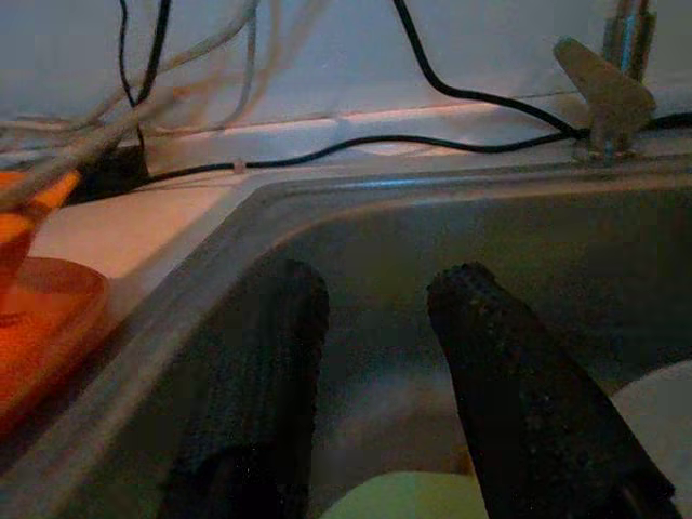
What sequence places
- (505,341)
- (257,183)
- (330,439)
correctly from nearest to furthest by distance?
(505,341)
(330,439)
(257,183)

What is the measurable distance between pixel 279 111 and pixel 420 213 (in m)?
0.170

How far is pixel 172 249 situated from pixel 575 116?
1.021 feet

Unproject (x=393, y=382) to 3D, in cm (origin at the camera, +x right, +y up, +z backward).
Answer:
(3.6, -9.7, -33.2)

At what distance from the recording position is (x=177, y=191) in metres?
0.367

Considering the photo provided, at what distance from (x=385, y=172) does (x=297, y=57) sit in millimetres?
122

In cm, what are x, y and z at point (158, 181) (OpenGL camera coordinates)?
(-17.2, 6.8, -39.6)

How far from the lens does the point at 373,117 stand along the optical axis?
0.369m

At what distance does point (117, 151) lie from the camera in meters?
0.390

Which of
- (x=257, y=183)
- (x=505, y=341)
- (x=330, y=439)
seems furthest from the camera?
(x=257, y=183)

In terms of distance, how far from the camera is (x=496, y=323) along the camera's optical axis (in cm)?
7.3

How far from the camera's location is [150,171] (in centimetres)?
40.5

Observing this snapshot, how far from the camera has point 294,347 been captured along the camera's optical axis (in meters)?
0.071

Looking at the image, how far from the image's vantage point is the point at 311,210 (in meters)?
0.297

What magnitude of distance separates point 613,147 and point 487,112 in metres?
0.096

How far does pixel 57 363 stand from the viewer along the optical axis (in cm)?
15.1

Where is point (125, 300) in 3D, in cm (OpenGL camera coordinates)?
(-10.8, -2.2, -21.1)

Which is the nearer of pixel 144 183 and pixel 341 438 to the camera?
pixel 341 438

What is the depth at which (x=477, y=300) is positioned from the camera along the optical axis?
0.082 metres

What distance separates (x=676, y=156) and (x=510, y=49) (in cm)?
13.7

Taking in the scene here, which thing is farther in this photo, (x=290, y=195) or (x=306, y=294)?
(x=290, y=195)

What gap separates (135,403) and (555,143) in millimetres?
331

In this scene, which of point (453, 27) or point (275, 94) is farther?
point (275, 94)
